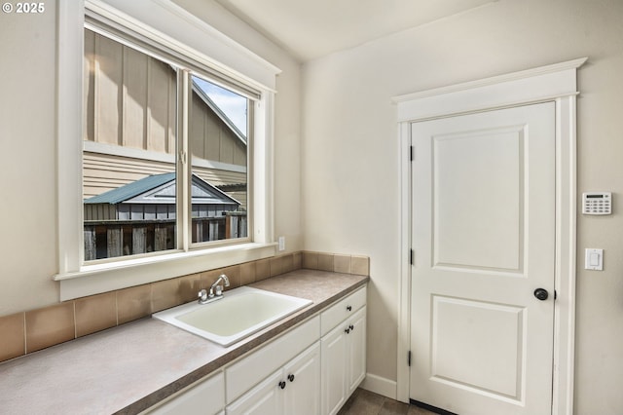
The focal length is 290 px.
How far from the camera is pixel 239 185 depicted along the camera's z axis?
2229mm

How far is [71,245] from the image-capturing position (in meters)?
1.21

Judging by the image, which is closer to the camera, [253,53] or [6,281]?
[6,281]

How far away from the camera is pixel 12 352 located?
3.45 ft

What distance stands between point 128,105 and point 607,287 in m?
2.75

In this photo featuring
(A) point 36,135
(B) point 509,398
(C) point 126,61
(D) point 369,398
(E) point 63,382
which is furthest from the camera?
(D) point 369,398

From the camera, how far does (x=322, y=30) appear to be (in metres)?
2.15

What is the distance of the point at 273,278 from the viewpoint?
226 cm

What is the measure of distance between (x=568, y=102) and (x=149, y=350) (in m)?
2.41

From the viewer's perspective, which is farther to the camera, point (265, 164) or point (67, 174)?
point (265, 164)

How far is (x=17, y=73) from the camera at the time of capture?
3.55 feet

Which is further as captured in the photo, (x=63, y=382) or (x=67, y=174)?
(x=67, y=174)

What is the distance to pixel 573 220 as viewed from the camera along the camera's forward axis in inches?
63.6

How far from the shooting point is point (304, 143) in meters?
2.63

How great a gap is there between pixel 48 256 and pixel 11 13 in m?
0.92

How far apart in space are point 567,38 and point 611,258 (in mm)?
1250

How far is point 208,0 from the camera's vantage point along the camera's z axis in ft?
5.82

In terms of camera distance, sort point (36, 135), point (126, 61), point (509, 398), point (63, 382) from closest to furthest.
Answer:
point (63, 382) → point (36, 135) → point (126, 61) → point (509, 398)

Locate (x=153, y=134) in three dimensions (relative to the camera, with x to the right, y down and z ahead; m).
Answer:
(-0.91, -0.42, 1.66)

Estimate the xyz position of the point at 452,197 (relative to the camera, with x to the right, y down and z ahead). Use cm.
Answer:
(96, -7, 197)

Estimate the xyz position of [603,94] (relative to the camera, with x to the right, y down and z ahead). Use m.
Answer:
(1.58, -0.61, 1.56)

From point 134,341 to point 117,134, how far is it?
3.33 ft

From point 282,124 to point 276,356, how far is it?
5.82ft
